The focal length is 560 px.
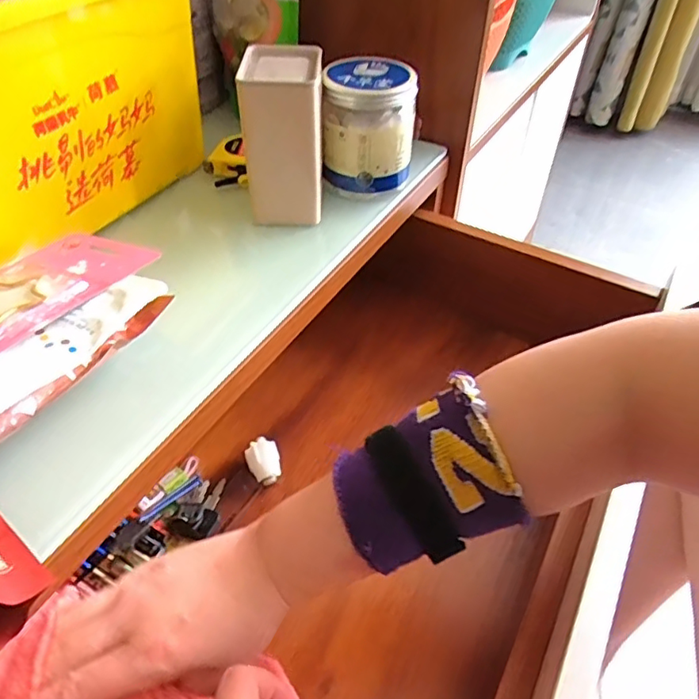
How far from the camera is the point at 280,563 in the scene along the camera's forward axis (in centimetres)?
30.5

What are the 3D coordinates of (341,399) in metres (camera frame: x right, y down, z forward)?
(-0.008, 0.054, 0.597)

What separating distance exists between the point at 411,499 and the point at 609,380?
4.54 inches

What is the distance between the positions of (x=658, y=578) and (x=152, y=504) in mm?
511

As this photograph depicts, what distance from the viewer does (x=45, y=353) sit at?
11.74 inches

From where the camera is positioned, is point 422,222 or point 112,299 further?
point 422,222

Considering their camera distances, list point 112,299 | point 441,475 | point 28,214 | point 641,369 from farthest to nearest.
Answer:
point 28,214 > point 112,299 > point 441,475 > point 641,369

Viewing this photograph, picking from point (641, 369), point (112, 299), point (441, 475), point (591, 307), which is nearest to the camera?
point (641, 369)

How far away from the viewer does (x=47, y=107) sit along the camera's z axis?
38.9 cm

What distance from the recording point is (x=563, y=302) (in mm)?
580

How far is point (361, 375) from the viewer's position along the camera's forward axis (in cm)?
60.8

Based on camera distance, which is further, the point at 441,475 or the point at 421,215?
the point at 421,215

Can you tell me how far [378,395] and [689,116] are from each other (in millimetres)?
1416

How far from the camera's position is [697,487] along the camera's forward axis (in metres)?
0.27

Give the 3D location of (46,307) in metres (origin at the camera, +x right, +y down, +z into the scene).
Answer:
(-0.172, -0.024, 0.318)

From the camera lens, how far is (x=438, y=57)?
57.2 cm

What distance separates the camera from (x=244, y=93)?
41.6 centimetres

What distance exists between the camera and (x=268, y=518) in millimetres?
329

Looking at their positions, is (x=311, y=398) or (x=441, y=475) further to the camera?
(x=311, y=398)

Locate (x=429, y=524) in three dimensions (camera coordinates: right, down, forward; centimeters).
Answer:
(4.2, 9.3, 29.7)

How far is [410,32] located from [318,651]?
0.58 meters

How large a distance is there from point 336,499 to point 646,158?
58.91 inches
